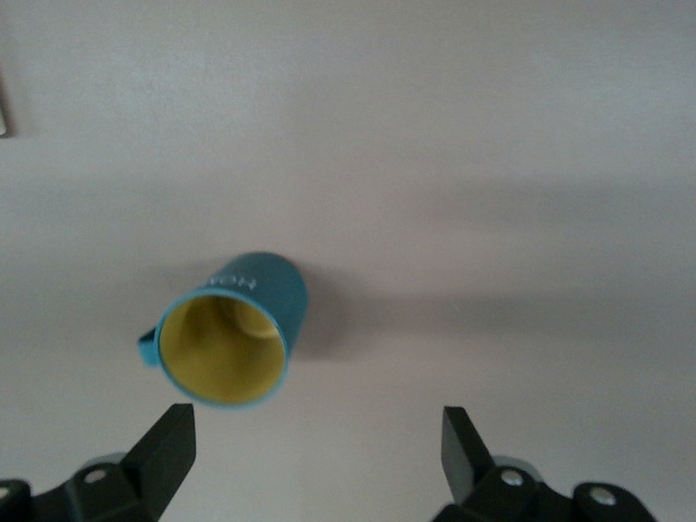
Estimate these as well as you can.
[request] I want to know the distance between the gripper fingertips and the cup. Report lengths in millimetres. Answer in JSON.
[reply] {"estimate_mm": 188}
